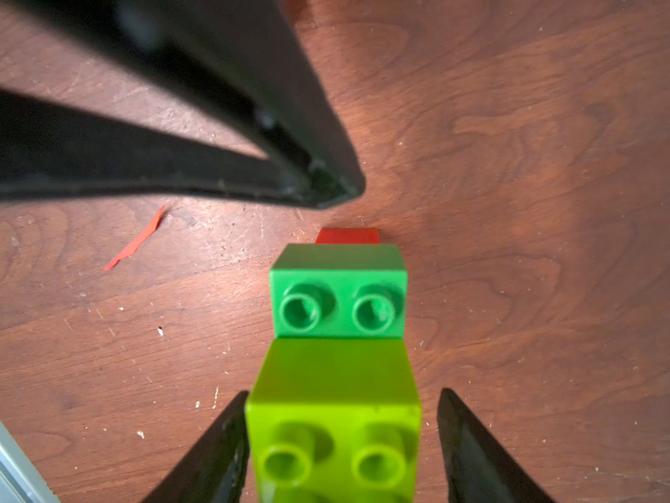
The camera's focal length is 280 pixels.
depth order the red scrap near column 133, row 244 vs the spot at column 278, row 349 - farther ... the red scrap near column 133, row 244
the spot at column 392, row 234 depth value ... 15.8 cm
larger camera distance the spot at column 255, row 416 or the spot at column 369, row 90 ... the spot at column 369, row 90
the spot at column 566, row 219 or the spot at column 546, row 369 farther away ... the spot at column 546, row 369
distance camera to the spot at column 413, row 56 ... 12.9 cm
